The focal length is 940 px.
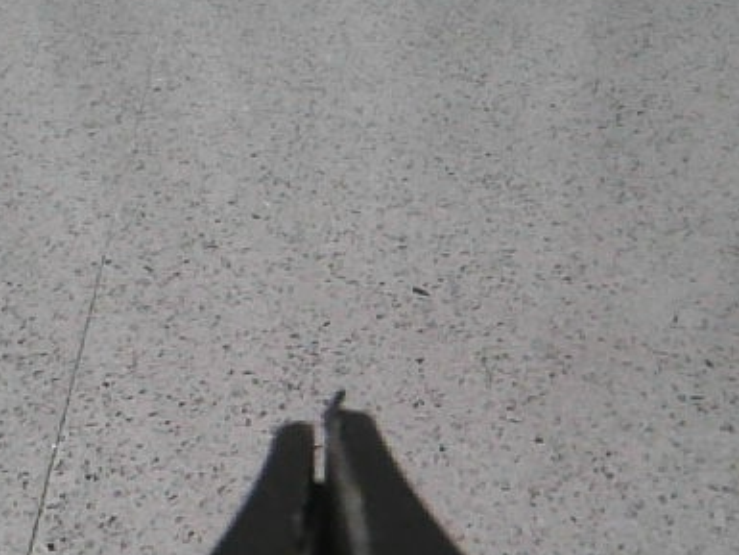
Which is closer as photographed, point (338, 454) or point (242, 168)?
point (338, 454)

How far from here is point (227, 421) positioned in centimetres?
31.0

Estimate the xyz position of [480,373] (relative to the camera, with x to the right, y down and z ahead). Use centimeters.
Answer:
(3.7, 3.2, 32.3)

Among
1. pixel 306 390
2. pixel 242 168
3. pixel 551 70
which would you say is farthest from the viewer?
pixel 551 70

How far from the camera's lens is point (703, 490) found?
291mm

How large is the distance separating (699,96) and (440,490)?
0.245m

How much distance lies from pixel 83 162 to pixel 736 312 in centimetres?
27.2

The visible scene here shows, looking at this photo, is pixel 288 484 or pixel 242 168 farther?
pixel 242 168

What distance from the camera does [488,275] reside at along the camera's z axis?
14.05 inches

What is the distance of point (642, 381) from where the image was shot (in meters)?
0.321

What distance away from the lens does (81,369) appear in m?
0.327

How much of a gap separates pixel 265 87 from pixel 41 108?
10.9cm

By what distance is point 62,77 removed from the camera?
464 mm

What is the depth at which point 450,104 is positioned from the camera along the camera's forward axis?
17.29 inches

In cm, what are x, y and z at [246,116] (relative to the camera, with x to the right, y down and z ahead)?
(-5.7, -7.5, 43.6)

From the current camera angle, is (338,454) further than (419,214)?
No

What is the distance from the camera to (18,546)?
0.913 feet

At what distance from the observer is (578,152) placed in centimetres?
41.0

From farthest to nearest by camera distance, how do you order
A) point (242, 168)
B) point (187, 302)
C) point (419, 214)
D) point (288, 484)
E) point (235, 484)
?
point (242, 168) > point (419, 214) > point (187, 302) > point (235, 484) > point (288, 484)

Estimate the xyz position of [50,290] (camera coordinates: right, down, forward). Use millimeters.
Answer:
(-122, 5, 355)

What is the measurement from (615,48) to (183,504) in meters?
0.312

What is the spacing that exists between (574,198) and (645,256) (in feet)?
0.131

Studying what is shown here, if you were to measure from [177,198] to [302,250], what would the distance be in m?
0.064
